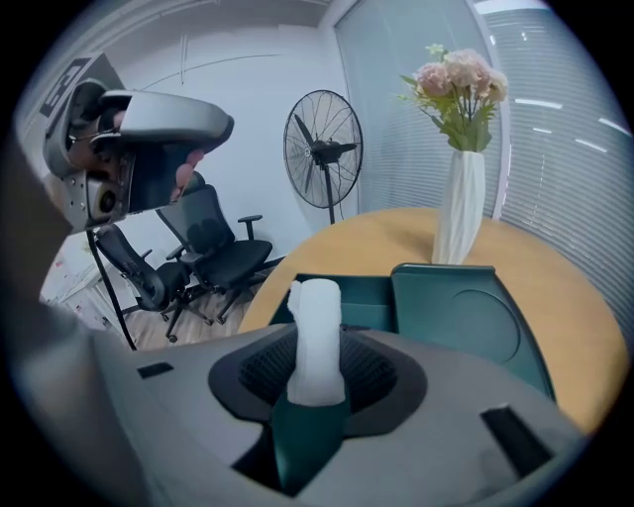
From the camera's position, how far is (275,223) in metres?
1.49

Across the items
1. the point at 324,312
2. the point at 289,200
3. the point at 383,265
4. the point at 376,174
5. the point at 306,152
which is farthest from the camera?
the point at 289,200

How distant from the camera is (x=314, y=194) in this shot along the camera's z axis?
1.12m

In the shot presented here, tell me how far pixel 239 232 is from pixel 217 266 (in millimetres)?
511

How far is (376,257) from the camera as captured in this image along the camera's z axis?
0.31 m

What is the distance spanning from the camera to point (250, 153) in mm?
1119

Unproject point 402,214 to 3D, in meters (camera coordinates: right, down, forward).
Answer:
(0.335, -0.147, 0.527)

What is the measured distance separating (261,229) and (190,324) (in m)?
1.16

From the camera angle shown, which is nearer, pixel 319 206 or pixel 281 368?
pixel 281 368

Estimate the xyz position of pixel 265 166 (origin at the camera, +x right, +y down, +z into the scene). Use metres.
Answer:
(-0.464, -0.778, 1.217)

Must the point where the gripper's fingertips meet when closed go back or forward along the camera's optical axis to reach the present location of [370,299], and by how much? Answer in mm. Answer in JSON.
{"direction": "forward", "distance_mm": 93}

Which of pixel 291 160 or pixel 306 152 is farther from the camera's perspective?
pixel 291 160

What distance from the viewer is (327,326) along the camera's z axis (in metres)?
0.11

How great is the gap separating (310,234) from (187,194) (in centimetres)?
124.6

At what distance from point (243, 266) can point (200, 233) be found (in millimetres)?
538

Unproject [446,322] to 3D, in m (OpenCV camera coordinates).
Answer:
(0.116, 0.063, 0.101)

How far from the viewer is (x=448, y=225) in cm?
19.6

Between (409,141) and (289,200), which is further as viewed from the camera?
(289,200)

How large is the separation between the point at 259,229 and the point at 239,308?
31.05 inches

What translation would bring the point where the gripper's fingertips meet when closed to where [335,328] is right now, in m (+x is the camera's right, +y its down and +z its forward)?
(0.021, 0.007, 0.003)

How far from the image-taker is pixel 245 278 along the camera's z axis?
0.94 metres

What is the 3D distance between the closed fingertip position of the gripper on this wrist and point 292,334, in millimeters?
14

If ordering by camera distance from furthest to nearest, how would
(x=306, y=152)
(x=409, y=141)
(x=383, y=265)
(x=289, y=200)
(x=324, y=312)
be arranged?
(x=289, y=200) → (x=306, y=152) → (x=409, y=141) → (x=383, y=265) → (x=324, y=312)

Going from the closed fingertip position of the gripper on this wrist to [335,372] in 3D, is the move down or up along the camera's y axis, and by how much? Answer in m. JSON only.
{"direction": "down", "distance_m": 0.040}

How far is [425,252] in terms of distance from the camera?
11.90 inches

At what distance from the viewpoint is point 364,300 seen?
204mm

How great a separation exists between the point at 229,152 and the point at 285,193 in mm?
646
